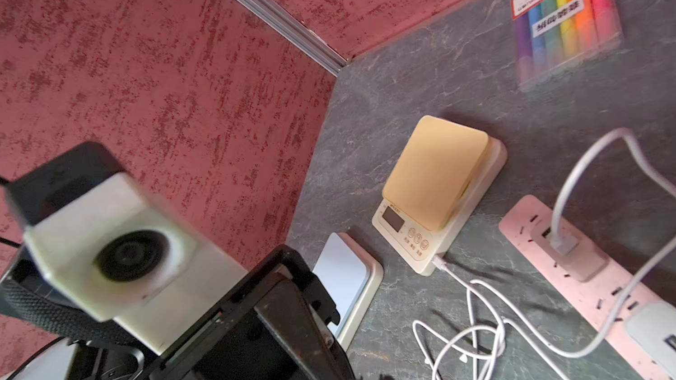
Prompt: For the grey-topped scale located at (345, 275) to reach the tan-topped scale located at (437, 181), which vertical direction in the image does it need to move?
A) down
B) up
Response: B) up

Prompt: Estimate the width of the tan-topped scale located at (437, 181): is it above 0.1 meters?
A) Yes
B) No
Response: A) Yes

